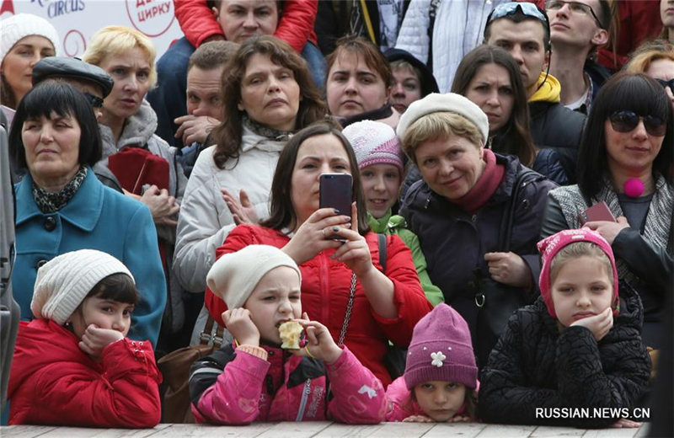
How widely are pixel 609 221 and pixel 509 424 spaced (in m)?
2.23

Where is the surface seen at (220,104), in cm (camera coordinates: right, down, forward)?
(-64, -63, 1378)

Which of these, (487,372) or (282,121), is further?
(282,121)

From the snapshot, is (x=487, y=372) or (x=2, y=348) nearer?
(x=2, y=348)

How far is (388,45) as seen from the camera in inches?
681

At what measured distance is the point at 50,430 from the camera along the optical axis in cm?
919

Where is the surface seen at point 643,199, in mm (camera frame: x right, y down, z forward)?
(1449, -94, 11891)

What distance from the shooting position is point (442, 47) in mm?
16094

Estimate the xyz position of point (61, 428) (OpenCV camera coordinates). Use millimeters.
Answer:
(-1031, 784, 9414)

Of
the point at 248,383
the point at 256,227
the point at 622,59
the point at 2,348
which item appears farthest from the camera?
the point at 622,59

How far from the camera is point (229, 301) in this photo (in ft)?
32.6

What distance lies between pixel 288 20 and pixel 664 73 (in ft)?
10.4

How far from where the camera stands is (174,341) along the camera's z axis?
13078mm

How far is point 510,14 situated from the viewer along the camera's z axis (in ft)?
47.7

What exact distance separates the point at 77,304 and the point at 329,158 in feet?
5.29

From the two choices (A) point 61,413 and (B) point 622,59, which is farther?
(B) point 622,59

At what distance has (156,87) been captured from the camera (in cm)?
1582

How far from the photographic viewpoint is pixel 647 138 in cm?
1196

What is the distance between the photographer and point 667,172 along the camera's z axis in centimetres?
1212

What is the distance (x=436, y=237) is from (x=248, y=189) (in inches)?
49.7

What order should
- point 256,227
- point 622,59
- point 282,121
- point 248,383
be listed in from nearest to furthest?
point 248,383 → point 256,227 → point 282,121 → point 622,59

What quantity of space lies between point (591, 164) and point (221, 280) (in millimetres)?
2554

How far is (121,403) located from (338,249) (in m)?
1.29
